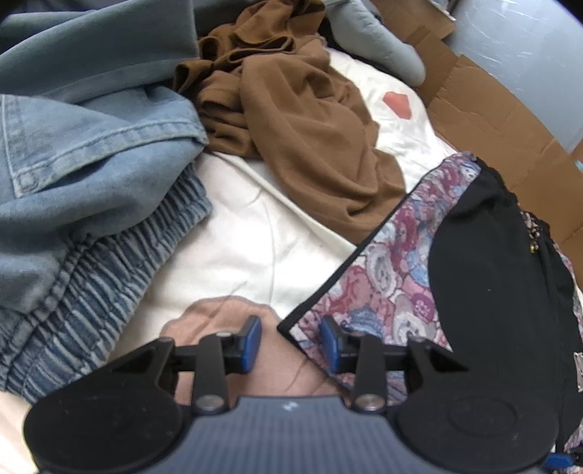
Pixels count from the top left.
1. Estimate the distance that separates the point at x=380, y=90 and the white sheet at x=233, y=233.
The distance is about 0.331 m.
2. Less than 0.42 m from the camera: is that where the white sheet at x=233, y=233 is?
Yes
3. Give me the depth of the brown garment at x=303, y=119.
The brown garment at x=303, y=119 sits about 0.202 m away.
4. Which is the closer of the two, the point at x=380, y=90 or the point at x=156, y=194?
Closer: the point at x=156, y=194
5. Is the point at x=79, y=260 less than 0.2 m from the camera?
Yes
6. I'm trying to figure out how much farther back the point at x=373, y=73 is than the point at x=106, y=87. Any idea?
The point at x=373, y=73 sits 0.217 m further back.
7. Distance of the point at x=99, y=236 from the lens?
That's 0.097 m.
